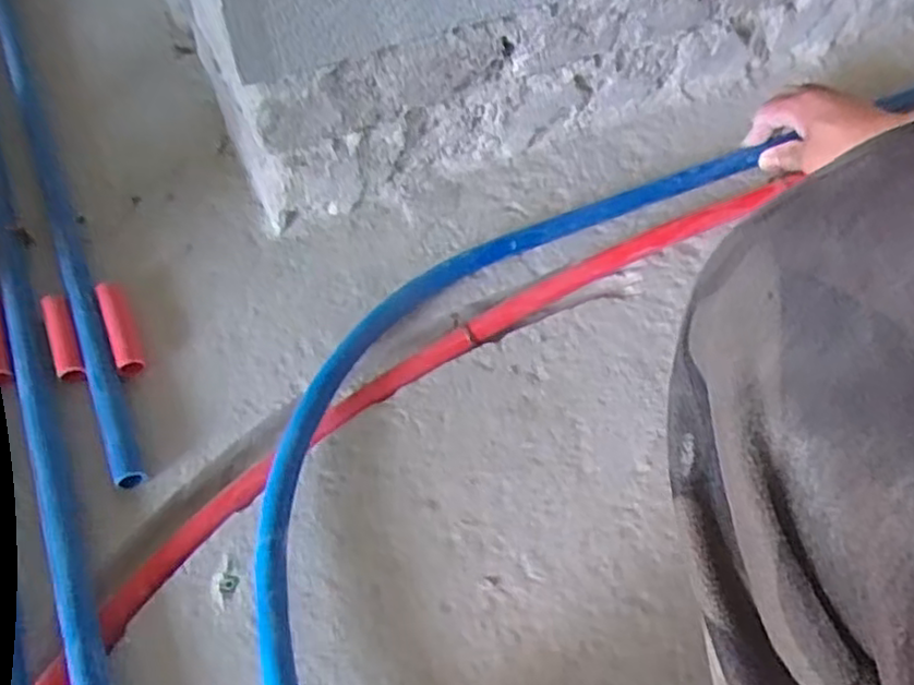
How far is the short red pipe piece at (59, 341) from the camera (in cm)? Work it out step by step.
Edge pixels: (52, 295), (71, 377)
Physical size ~ 6.4 cm
Size in pixels = sqrt((71 - 52)**2 + (377 - 295)**2) = 84 px
Focal length ~ 740 px
Depth = focal length * physical size / size in pixels = 740 * 6.4 / 84 = 56.4 cm
